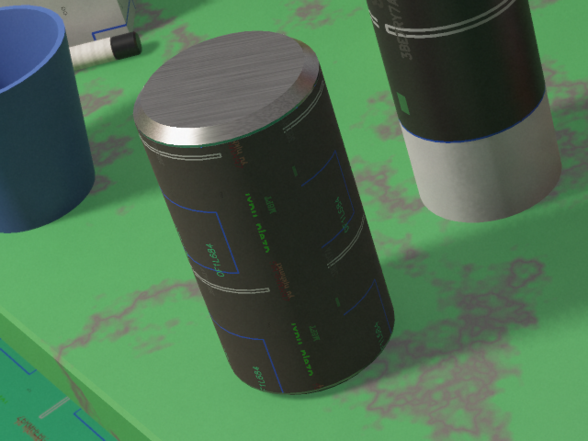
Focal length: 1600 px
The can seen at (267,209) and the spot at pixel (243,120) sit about 3.4 cm from each other.
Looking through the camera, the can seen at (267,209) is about 53.4 cm away.
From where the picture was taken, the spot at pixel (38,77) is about 68.0 cm away.
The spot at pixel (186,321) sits 64.1 cm from the camera.
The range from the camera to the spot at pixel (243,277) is 55.2 cm.
